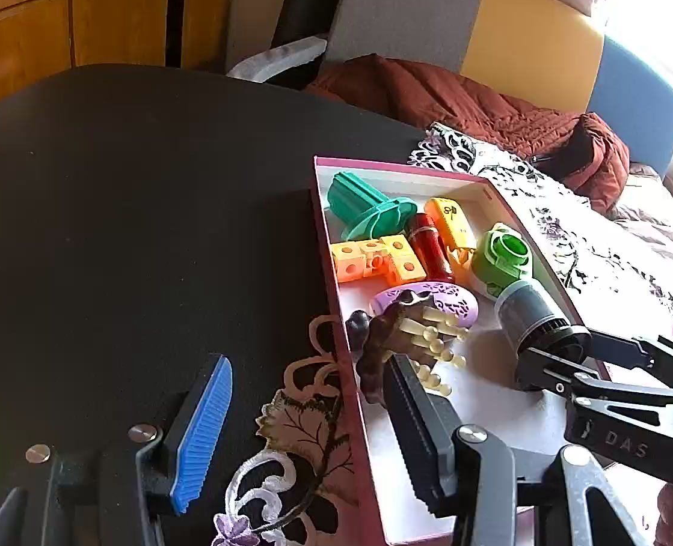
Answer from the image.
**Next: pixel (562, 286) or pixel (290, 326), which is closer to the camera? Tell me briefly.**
Pixel (290, 326) is in front.

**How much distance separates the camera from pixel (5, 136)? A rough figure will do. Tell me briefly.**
Pixel (5, 136) sits about 0.32 meters away.

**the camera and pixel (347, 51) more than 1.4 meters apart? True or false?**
False.

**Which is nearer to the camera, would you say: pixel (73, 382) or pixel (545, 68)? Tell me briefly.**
Pixel (73, 382) is nearer.

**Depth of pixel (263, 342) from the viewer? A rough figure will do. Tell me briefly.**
Close to 0.21 meters.

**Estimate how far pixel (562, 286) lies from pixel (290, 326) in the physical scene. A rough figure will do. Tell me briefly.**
Approximately 0.21 meters.

